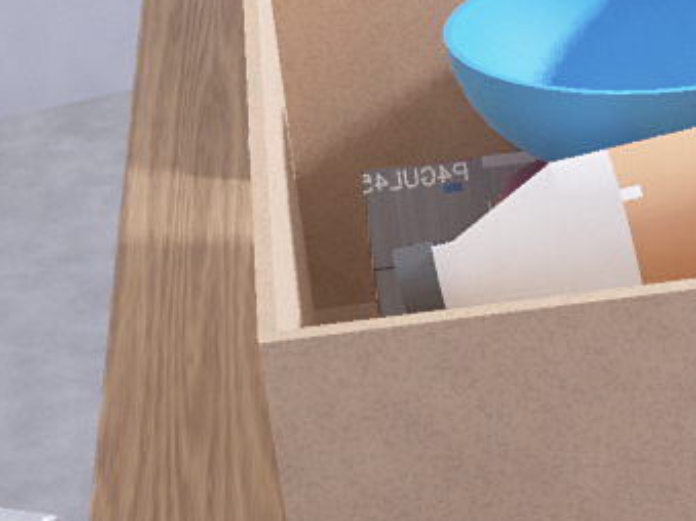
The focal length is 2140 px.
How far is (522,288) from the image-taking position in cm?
69.1

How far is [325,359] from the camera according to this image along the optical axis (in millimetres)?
525

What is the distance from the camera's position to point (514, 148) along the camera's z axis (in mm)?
921

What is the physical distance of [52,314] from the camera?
2.541 meters
